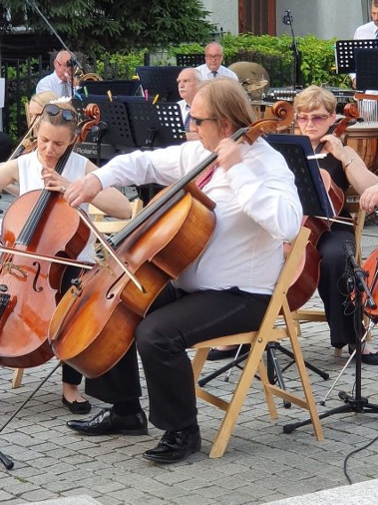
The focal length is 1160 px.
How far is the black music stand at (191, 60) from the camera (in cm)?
1300.8
